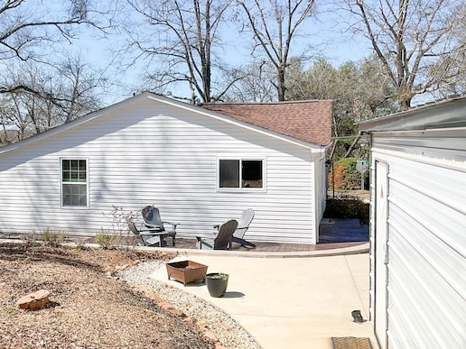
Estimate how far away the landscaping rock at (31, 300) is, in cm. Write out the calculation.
Endpoints: (15, 304), (49, 296)
Actual size ≈ 37.8 cm
Size in the image = sqrt((49 - 15)^2 + (304 - 296)^2) = 35 px
Focal length ≈ 510 px
Depth = focal length * actual size / size in the image = 510 * 37.8 / 35 = 550.8 cm
